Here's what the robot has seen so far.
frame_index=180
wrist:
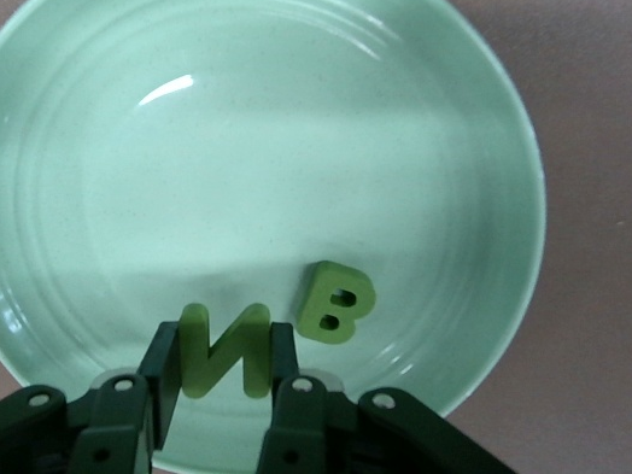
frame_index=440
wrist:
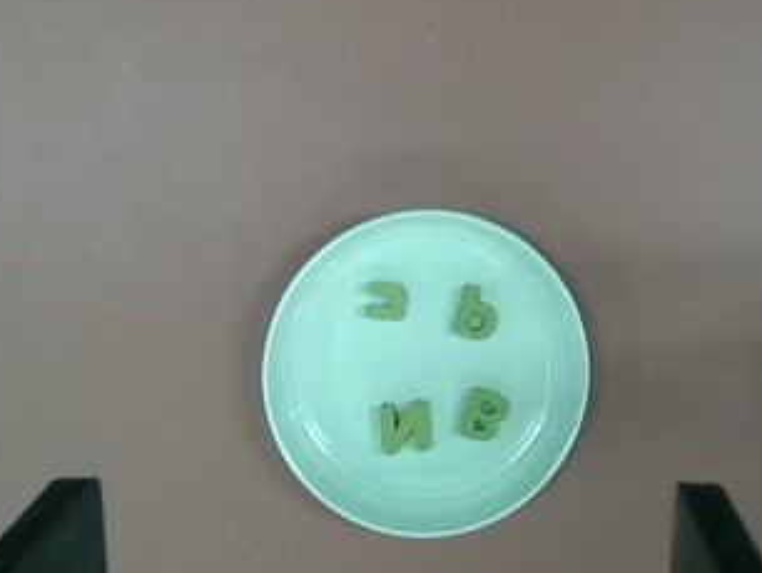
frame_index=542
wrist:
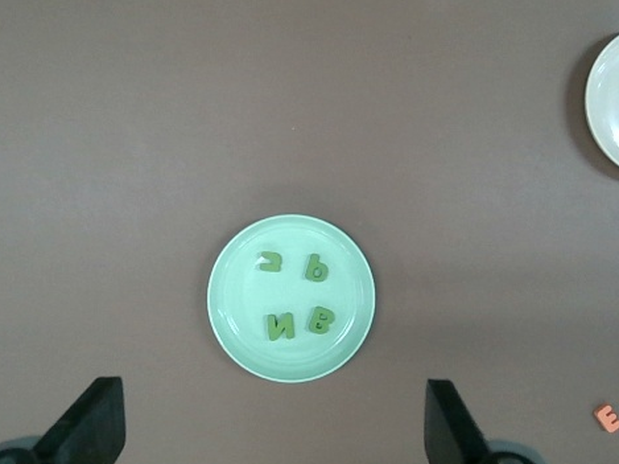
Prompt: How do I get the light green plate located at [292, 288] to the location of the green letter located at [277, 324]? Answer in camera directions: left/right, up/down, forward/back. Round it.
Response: 2 cm to the left, 4 cm down and 1 cm back

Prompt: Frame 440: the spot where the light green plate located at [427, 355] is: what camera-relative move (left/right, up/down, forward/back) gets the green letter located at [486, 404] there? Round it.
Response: 4 cm to the left, 3 cm up and 0 cm forward

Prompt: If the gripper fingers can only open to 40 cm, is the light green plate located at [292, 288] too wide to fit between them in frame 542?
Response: No

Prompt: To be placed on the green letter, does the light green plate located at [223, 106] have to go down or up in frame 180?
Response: Down

